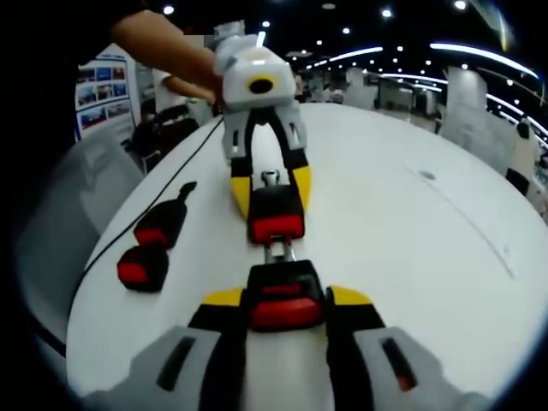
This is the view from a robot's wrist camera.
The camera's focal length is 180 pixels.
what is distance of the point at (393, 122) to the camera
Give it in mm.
about 722 millimeters

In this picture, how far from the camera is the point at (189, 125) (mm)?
about 1018 millimeters

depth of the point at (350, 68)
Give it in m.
about 4.34 meters

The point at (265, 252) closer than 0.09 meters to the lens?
no

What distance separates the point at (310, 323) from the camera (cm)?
about 9 centimeters

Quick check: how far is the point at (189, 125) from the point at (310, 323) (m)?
about 1.29 meters

